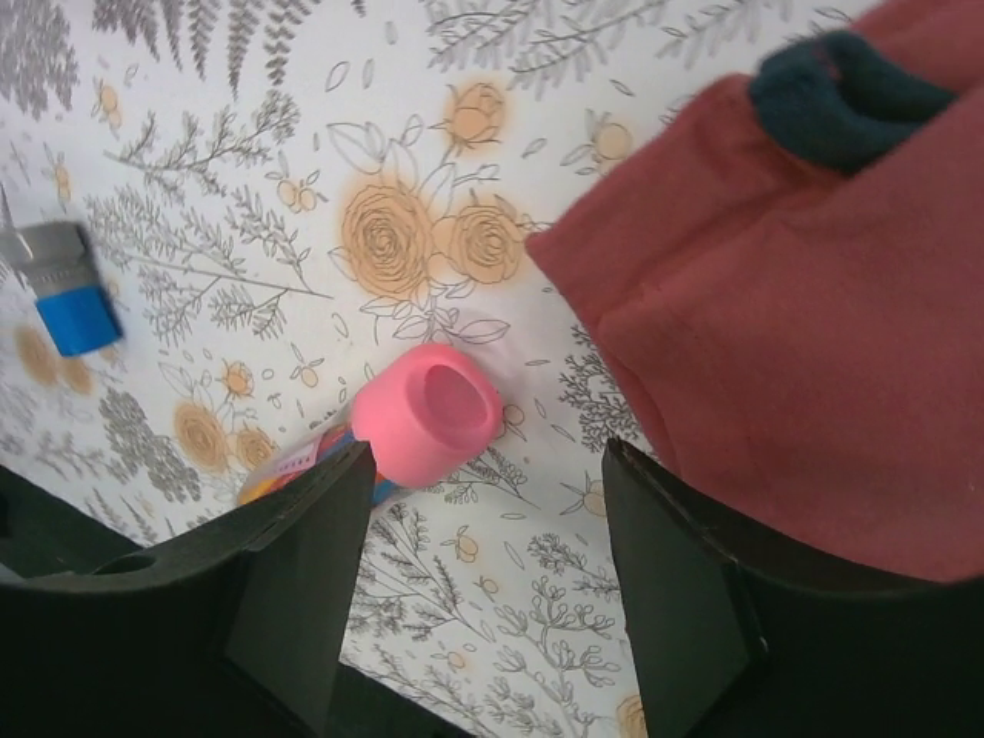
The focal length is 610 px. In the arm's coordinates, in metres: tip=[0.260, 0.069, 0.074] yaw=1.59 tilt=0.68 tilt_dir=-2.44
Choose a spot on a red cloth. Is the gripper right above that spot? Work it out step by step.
Red cloth: at (780, 308)
Spot straight below the gripper: (576, 373)
Gap right in the picture ~ 0.060 m
Gap up in the picture ~ 0.034 m
Picture right, in the arm's axes = (cos(yaw), sin(yaw)) = (cos(1.59), sin(1.59)) = (-0.019, 1.000)
Picture up, in the arm's axes = (-sin(yaw), cos(yaw)) = (-1.000, -0.019)
Move = gap right * picture right + gap up * picture up = 0.060 * (-0.019, 1.000) + 0.034 * (-1.000, -0.019) = (-0.035, 0.059) m
Target = tip + move = (0.260, 0.069) + (-0.035, 0.059) = (0.225, 0.128) m
Length of the move = sqrt((-0.035)**2 + 0.059**2) = 0.069 m
Lined up (within 0.02 m)? 0.069 >= 0.02, so no
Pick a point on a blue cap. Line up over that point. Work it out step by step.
Blue cap: at (77, 315)
Spot straight below the gripper: (576, 373)
Gap right in the picture ~ -0.254 m
Gap up in the picture ~ -0.006 m (measured parallel to the ground, though from here the point appears above the landing spot)
Picture right, in the arm's axes = (cos(yaw), sin(yaw)) = (cos(1.59), sin(1.59)) = (-0.019, 1.000)
Picture up, in the arm's axes = (-sin(yaw), cos(yaw)) = (-1.000, -0.019)
Move = gap right * picture right + gap up * picture up = -0.254 * (-0.019, 1.000) + (-0.006) * (-1.000, -0.019) = (0.011, -0.254) m
Target = tip + move = (0.260, 0.069) + (0.011, -0.254) = (0.271, -0.185) m
Length of the move = sqrt(0.011**2 + (-0.254)**2) = 0.254 m
Lined up before the move (within 0.02 m)? 0.254 >= 0.02, so no
